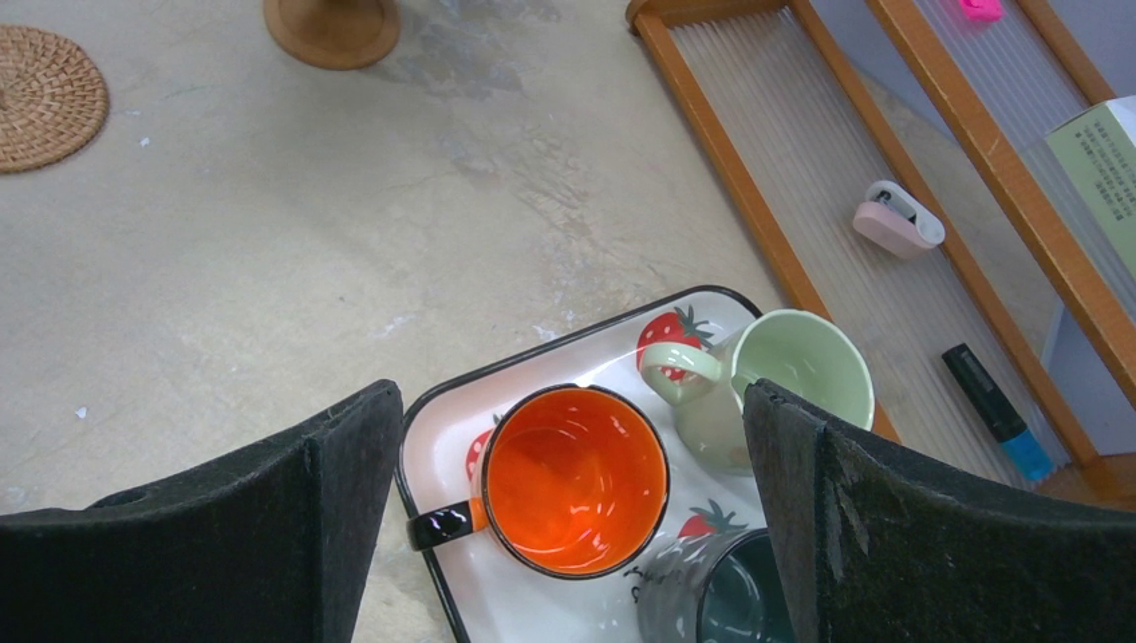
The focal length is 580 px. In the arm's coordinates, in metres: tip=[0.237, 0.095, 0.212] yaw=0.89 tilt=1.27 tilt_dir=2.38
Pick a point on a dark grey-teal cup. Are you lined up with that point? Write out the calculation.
Dark grey-teal cup: pixel (707, 576)
Spot straight below the gripper: (489, 479)
Offset right in the image ≈ 0.096 m
Offset up in the image ≈ -0.050 m
Image right, in the arm's axes = (cos(yaw), sin(yaw)) = (cos(0.89), sin(0.89)) = (0.629, 0.777)
Image up, in the arm's axes = (-sin(yaw), cos(yaw)) = (-0.777, 0.629)
Move = offset right × image right + offset up × image up = 0.096 × (0.629, 0.777) + (-0.050) × (-0.777, 0.629) = (0.099, 0.043) m
New position = tip + move = (0.237, 0.095) + (0.099, 0.043) = (0.336, 0.138) m
Length of the move = √(0.099² + 0.043²) = 0.108 m
Lined up (within 0.02 m)? 0.108 ≥ 0.02, so no
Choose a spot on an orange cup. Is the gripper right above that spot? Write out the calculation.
Orange cup: pixel (570, 472)
Spot straight below the gripper: (489, 479)
Offset right in the image ≈ 0.046 m
Offset up in the image ≈ 0.005 m
Image right, in the arm's axes = (cos(yaw), sin(yaw)) = (cos(0.89), sin(0.89)) = (0.629, 0.777)
Image up, in the arm's axes = (-sin(yaw), cos(yaw)) = (-0.777, 0.629)
Move = offset right × image right + offset up × image up = 0.046 × (0.629, 0.777) + 0.005 × (-0.777, 0.629) = (0.025, 0.039) m
New position = tip + move = (0.237, 0.095) + (0.025, 0.039) = (0.262, 0.134) m
Length of the move = √(0.025² + 0.039²) = 0.046 m
Lined up (within 0.02 m)? 0.046 ≥ 0.02, so no
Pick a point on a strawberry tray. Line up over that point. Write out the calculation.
Strawberry tray: pixel (507, 603)
Spot straight below the gripper: (489, 479)
Offset right in the image ≈ 0.014 m
Offset up in the image ≈ -0.066 m
Image right, in the arm's axes = (cos(yaw), sin(yaw)) = (cos(0.89), sin(0.89)) = (0.629, 0.777)
Image up, in the arm's axes = (-sin(yaw), cos(yaw)) = (-0.777, 0.629)
Move = offset right × image right + offset up × image up = 0.014 × (0.629, 0.777) + (-0.066) × (-0.777, 0.629) = (0.060, -0.031) m
New position = tip + move = (0.237, 0.095) + (0.060, -0.031) = (0.297, 0.064) m
Length of the move = √(0.060² + (-0.031)²) = 0.068 m
Lined up before moving (within 0.02 m)? 0.068 ≥ 0.02, so no
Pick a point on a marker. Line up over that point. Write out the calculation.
Marker: pixel (1008, 427)
Spot straight below the gripper: (489, 479)
Offset right in the image ≈ 0.367 m
Offset up in the image ≈ 0.044 m
Image right, in the arm's axes = (cos(yaw), sin(yaw)) = (cos(0.89), sin(0.89)) = (0.629, 0.777)
Image up, in the arm's axes = (-sin(yaw), cos(yaw)) = (-0.777, 0.629)
Move = offset right × image right + offset up × image up = 0.367 × (0.629, 0.777) + 0.044 × (-0.777, 0.629) = (0.197, 0.313) m
New position = tip + move = (0.237, 0.095) + (0.197, 0.313) = (0.434, 0.408) m
Length of the move = √(0.197² + 0.313²) = 0.370 m
Lined up before moving (within 0.02 m)? 0.370 ≥ 0.02, so no
